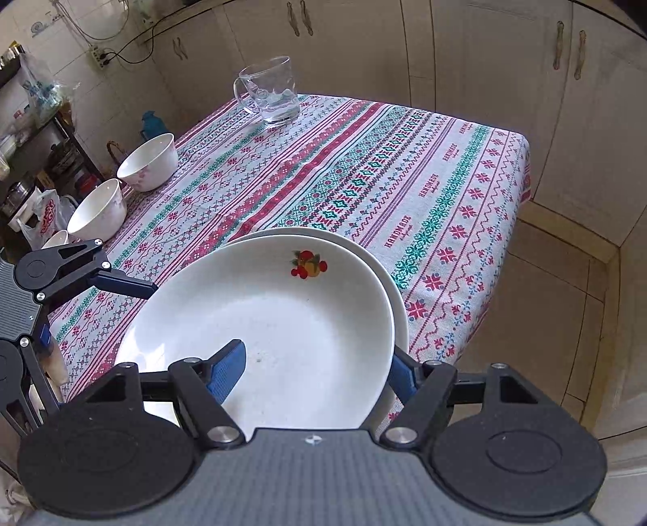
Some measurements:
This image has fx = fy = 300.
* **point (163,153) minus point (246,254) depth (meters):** 0.176
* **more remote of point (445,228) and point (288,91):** point (288,91)
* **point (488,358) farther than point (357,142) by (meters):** 0.338
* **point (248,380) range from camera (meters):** 0.163
